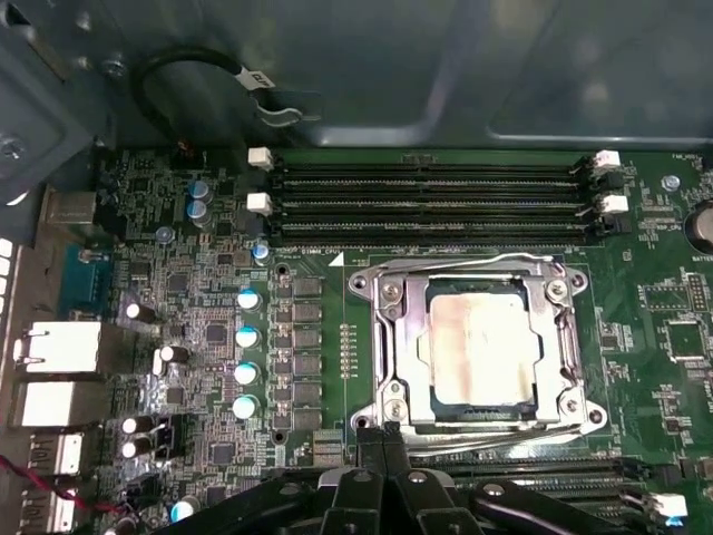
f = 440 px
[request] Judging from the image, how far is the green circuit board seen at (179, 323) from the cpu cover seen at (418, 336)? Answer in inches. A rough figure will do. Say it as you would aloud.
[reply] four inches
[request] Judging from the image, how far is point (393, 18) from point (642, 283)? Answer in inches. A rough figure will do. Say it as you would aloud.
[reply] six inches
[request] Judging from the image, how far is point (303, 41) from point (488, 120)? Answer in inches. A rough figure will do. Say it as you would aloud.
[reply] three inches
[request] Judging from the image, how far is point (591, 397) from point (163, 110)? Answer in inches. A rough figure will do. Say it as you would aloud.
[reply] eight inches
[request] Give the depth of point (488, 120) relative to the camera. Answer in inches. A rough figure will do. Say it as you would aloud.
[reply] seven inches
